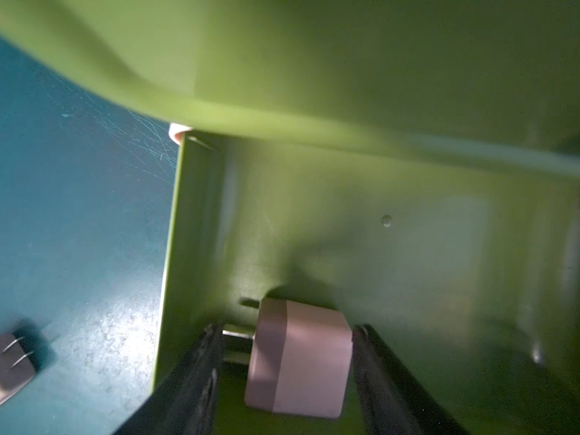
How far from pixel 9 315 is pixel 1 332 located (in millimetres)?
13

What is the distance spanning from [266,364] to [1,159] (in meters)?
0.278

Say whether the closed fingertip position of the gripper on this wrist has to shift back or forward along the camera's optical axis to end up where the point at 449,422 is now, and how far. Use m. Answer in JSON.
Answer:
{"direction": "back", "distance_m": 0.037}

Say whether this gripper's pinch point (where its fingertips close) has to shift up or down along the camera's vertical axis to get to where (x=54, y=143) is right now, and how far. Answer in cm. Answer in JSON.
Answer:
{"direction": "up", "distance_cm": 10.9}

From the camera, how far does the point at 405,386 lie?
0.068 meters

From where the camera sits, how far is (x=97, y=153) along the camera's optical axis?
0.205 meters

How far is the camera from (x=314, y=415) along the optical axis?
114 mm

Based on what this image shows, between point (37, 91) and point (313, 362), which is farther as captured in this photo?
point (37, 91)

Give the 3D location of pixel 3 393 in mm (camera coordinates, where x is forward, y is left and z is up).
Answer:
(170, 207, -118)

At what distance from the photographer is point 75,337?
0.640ft

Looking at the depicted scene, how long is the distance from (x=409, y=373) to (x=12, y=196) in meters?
0.305

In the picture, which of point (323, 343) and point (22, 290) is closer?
point (323, 343)

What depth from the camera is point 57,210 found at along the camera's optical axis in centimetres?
20.0

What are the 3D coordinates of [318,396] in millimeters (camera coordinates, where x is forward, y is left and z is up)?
(113, -13, -76)

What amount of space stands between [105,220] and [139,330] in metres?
0.091

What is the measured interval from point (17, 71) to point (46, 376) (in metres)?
0.247

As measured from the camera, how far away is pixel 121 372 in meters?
0.196

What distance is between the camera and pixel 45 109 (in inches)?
8.06

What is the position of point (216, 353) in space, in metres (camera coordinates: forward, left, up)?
(0.090, 0.027, -0.047)

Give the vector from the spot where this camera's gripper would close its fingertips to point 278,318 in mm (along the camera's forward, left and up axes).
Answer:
(20, 7, 4)

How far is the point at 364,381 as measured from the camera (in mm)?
92

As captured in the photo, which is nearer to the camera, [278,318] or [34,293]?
[278,318]

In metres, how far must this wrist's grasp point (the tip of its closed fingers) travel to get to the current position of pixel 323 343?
0.024

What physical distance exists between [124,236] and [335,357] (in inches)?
7.48

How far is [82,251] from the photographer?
199 millimetres
